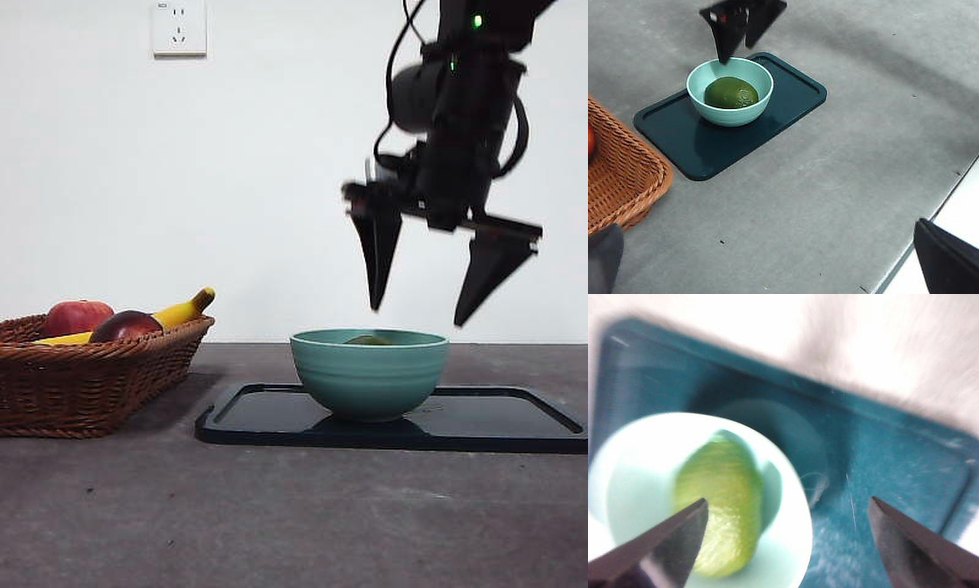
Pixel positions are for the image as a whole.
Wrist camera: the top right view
Depth to the olive-green avocado near 730,93, please. Measure in cm. Round it.
Answer: 56 cm
Which is the far one, point 600,269 or point 668,113?
Answer: point 668,113
Of point 781,292 and point 643,13, which lies nearer to the camera?
Answer: point 781,292
How far back from the lens is point 639,122? Measure in cm. Round it.
Answer: 56 cm
Which is closer: point 844,34, point 764,24?
Answer: point 764,24
How far apart, point to point, are the olive-green avocado near 730,93 and point 600,269? Measure in cm. Round it.
Answer: 46 cm
